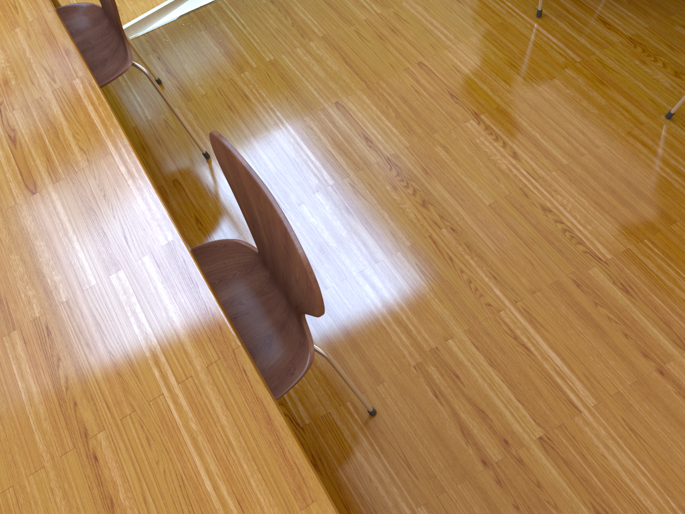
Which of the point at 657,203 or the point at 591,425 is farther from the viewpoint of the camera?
the point at 657,203

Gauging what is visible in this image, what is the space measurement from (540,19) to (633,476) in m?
1.45

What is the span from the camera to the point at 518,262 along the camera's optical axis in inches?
62.1

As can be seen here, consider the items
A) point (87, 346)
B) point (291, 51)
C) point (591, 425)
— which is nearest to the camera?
point (87, 346)

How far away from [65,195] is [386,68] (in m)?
1.21

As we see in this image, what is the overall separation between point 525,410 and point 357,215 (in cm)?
70

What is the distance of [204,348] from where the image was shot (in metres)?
0.92

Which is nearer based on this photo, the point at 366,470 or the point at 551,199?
the point at 366,470

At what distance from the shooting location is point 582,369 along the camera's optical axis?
1423mm

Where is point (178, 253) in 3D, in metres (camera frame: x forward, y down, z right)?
(1.01, -0.01, -0.28)

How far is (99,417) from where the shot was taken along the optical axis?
0.89 meters

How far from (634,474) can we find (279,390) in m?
0.82

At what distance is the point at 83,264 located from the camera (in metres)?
1.02

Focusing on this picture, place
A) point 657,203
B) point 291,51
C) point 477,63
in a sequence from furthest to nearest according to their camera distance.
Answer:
point 291,51
point 477,63
point 657,203

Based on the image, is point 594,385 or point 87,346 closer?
point 87,346

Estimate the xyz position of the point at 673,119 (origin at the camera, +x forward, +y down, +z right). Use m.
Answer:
(1.73, -0.40, 0.97)

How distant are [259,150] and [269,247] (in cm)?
86

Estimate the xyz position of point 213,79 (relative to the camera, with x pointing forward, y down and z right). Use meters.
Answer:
(2.06, -0.62, -0.45)

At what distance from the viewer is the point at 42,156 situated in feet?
3.79

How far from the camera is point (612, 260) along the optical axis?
5.07ft

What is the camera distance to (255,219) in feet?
3.54

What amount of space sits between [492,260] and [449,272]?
119mm

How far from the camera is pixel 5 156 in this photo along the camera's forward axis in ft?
3.84
